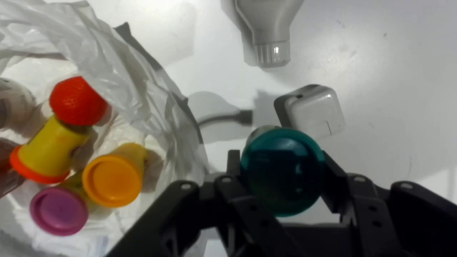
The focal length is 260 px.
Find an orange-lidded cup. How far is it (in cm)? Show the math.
Pixel: (113, 172)
Edges: (107, 154), (131, 201)
Size in pixels = √((131 - 107)² + (201 - 154)²) = 53 px
Physical size ≈ 4.8 cm
Distance = focal length · physical size / size in pixels = 260 · 4.8 / 53 = 23.5 cm
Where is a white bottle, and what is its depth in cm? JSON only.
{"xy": [267, 14], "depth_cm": 20.4}
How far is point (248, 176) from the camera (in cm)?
15.6
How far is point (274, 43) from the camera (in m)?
0.214
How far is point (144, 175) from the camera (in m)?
0.273
